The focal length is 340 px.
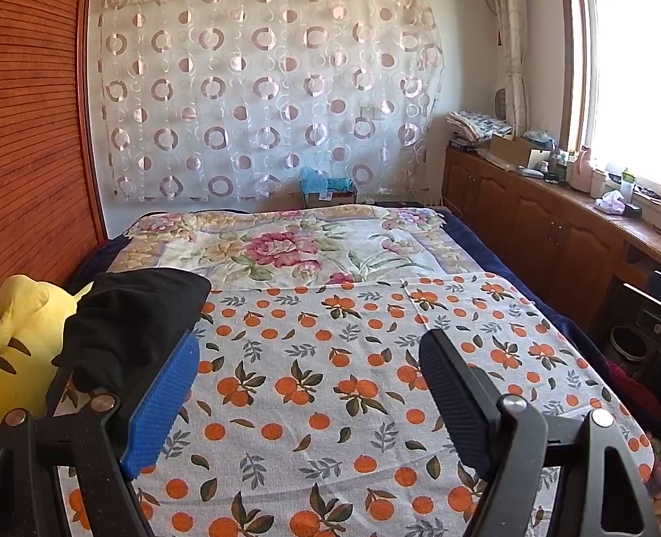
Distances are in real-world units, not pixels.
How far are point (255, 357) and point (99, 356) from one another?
0.592ft

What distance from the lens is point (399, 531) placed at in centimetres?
21.1

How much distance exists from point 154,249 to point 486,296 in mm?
999

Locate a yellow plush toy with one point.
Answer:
[14, 363]

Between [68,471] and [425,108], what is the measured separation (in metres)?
2.35

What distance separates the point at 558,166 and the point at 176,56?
2308 mm

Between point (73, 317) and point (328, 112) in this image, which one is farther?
point (328, 112)

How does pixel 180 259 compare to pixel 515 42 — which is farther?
pixel 515 42

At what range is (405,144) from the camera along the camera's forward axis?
2.10 meters

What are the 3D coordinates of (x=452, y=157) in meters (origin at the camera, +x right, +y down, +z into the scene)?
(0.840, -0.741, 2.136)

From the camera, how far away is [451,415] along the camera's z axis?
88 mm

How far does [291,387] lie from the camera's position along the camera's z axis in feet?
1.14

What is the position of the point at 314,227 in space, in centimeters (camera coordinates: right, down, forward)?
(-6.5, -16.4, 136.5)

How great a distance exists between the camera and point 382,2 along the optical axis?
1.62 meters

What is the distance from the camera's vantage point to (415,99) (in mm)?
1966

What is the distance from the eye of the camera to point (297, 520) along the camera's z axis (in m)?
0.22

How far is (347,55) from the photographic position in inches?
69.94

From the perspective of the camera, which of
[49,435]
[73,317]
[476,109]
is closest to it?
[49,435]
